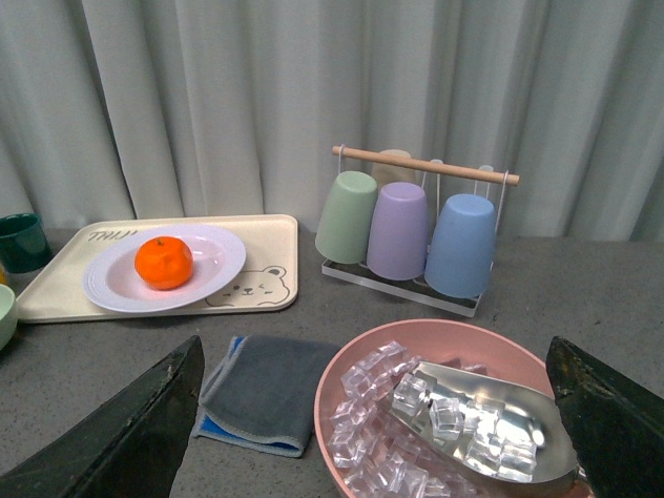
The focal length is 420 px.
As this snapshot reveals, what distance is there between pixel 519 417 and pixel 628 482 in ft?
0.85

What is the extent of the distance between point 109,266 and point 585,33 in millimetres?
766

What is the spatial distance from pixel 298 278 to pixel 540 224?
45.7cm

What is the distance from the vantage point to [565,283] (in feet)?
2.05

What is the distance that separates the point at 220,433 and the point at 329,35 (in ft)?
1.73

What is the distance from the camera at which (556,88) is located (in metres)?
0.65

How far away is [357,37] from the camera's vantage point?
0.61 metres

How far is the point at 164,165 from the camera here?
705mm

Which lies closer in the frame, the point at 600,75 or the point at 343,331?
the point at 343,331

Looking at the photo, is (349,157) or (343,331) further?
(349,157)

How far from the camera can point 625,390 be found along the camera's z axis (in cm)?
7.8

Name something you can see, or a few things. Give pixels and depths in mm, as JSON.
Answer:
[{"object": "metal scoop", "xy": [490, 421], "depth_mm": 311}]

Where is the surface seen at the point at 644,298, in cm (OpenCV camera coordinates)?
(44.4, 7.1, 58.8)

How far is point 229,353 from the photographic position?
0.47 metres

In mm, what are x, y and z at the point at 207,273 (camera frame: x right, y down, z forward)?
(-188, 37, 632)

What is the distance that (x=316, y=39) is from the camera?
59.3cm

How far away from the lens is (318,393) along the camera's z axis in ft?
1.05

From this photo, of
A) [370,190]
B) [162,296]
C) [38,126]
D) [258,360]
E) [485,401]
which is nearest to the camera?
[485,401]
